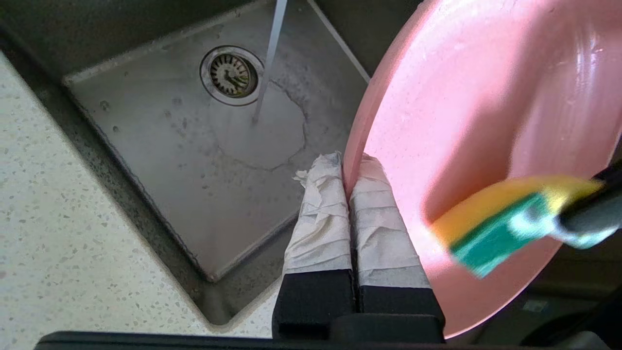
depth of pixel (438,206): 18.2 centimeters.
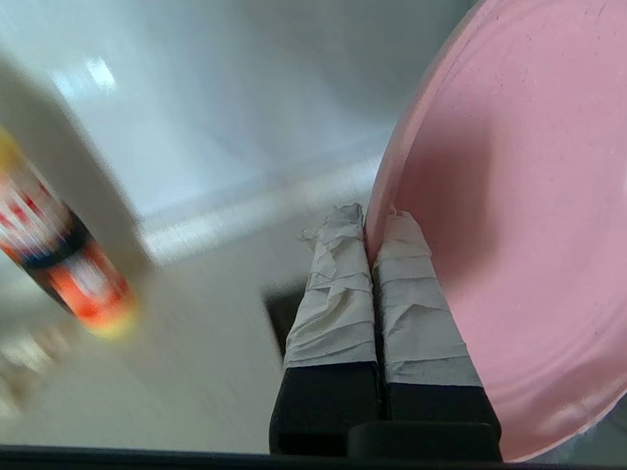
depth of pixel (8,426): 35.5 centimeters.
